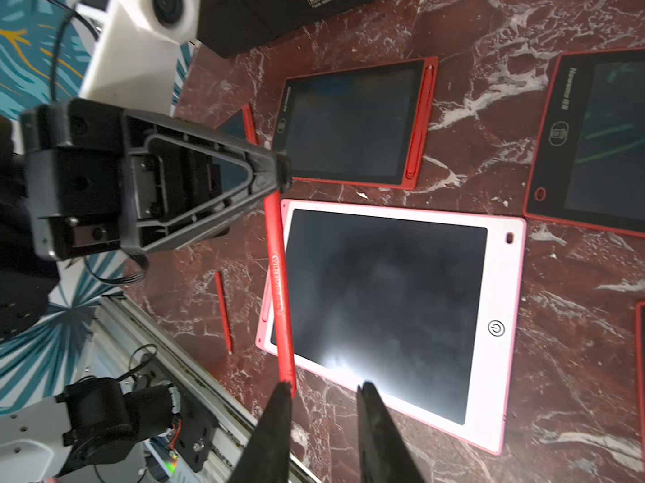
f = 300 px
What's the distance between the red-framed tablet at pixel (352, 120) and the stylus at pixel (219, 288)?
29.5 centimeters.
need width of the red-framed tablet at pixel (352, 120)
14.3 centimeters.
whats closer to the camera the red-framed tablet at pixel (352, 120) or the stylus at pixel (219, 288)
The red-framed tablet.
